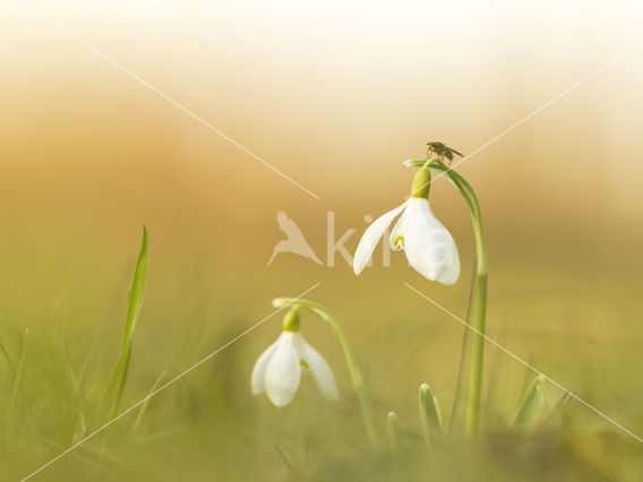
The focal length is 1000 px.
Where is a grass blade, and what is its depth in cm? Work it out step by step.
Pixel: (128, 335)
Opposite edges: (103, 419), (144, 226)
Apparent size = √((144 - 103)² + (419 - 226)²) = 197 px
True size ≈ 3.9 cm
Depth = focal length · true size / apparent size = 1000 · 3.9 / 197 = 19.8 cm
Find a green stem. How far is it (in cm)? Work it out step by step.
Pixel: (478, 284)
Opposite edges: (457, 173), (473, 433)
Apparent size = √((473 - 457)² + (433 - 173)²) = 260 px
True size ≈ 5.4 cm
Depth = focal length · true size / apparent size = 1000 · 5.4 / 260 = 20.8 cm
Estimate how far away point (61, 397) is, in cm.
19.6
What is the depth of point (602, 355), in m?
0.258
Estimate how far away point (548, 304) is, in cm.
26.3
